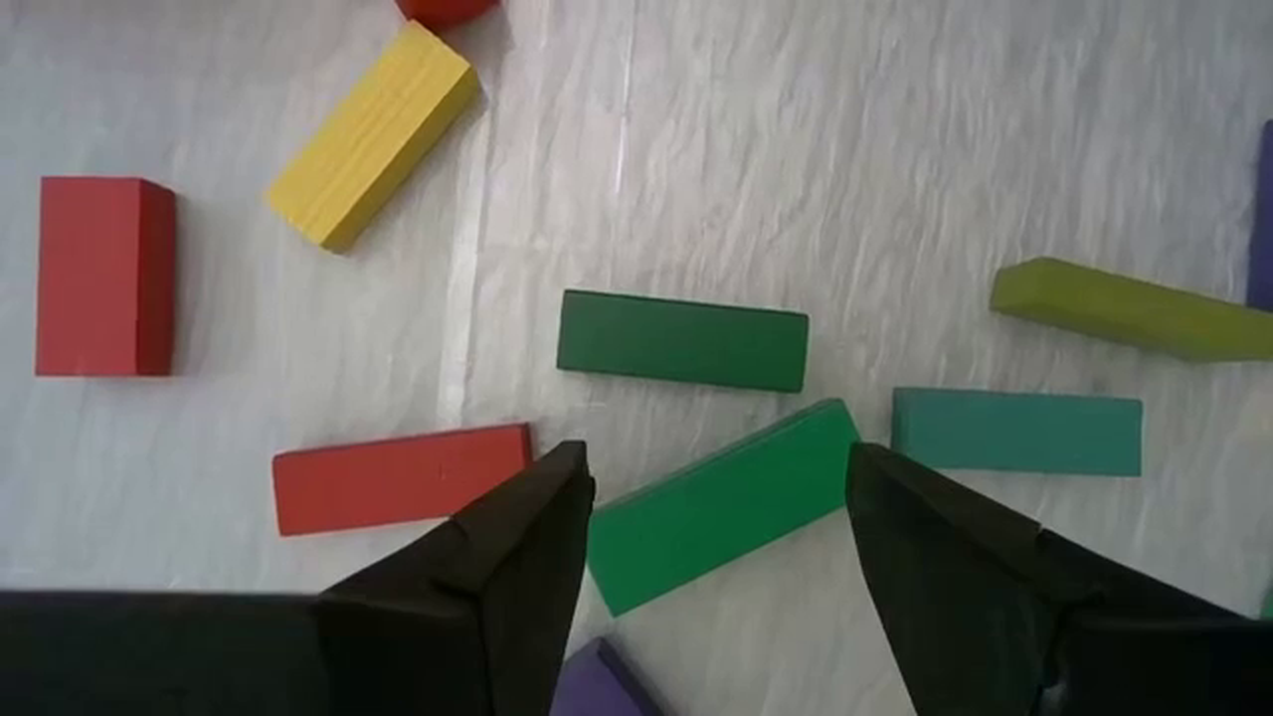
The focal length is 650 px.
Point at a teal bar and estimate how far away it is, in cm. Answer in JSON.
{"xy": [1015, 432], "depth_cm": 19.3}
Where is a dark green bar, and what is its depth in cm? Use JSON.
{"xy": [681, 339], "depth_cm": 19.4}
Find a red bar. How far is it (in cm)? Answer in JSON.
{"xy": [402, 478], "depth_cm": 19.1}
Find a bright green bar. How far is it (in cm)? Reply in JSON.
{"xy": [721, 506], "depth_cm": 19.2}
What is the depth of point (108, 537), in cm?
20.4
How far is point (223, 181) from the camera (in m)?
0.208
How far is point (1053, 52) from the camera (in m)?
0.214
